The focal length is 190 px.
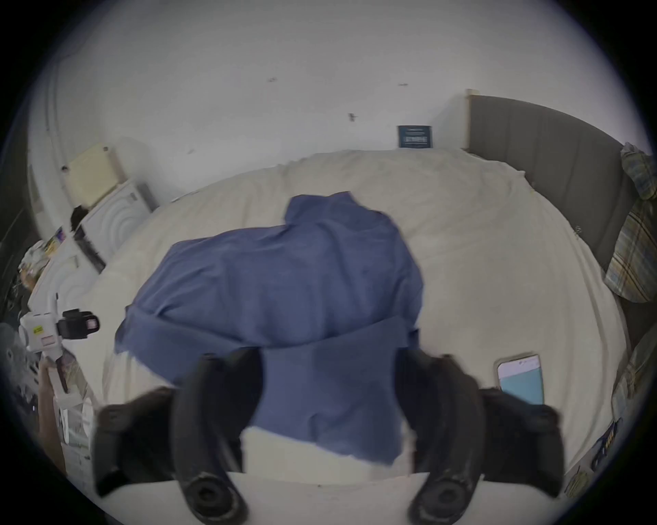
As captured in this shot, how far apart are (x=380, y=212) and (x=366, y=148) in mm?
707

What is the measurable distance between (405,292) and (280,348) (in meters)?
0.173

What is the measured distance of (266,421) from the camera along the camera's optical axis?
0.533 ft

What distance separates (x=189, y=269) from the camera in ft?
1.239

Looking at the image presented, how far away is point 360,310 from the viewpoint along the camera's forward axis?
244mm

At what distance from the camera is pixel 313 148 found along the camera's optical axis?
0.898 meters

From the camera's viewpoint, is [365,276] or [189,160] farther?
[189,160]

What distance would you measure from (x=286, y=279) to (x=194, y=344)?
184mm

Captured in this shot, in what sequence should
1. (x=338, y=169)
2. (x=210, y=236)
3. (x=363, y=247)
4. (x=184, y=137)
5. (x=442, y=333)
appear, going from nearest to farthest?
(x=442, y=333), (x=363, y=247), (x=210, y=236), (x=338, y=169), (x=184, y=137)

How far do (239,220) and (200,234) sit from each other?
0.474ft

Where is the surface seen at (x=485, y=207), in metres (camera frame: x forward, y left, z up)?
(0.330, -0.348, 0.122)

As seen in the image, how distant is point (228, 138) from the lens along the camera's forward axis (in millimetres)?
854

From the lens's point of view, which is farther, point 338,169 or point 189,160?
point 189,160

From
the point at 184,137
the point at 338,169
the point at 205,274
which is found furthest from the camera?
the point at 184,137

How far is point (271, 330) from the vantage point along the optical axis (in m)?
0.245

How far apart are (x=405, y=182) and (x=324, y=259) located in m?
0.357

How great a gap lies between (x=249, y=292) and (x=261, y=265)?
5.6cm

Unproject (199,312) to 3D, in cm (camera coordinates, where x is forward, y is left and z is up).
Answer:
(28.2, 22.3, -8.7)

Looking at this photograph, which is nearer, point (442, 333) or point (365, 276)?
point (442, 333)

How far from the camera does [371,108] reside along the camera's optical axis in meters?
0.728

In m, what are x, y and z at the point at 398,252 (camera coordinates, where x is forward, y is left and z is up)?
(0.277, -0.104, 0.015)

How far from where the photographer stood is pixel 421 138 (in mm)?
791

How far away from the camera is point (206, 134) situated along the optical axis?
82.8 centimetres
